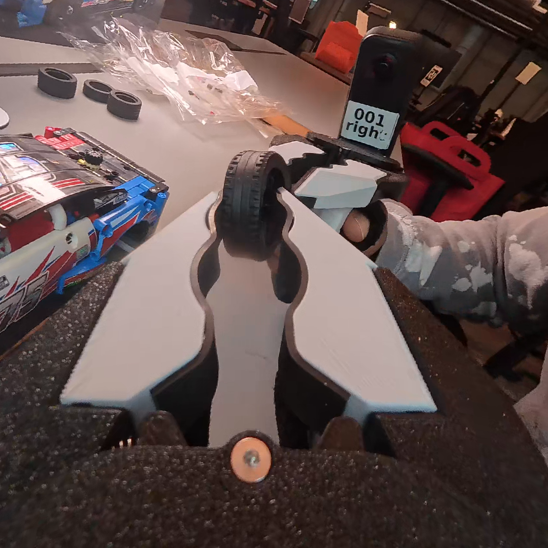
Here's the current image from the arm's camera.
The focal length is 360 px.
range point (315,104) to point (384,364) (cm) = 100.8
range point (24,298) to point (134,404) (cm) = 16.9
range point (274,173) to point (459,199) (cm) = 119.1
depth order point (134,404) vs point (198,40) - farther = point (198,40)
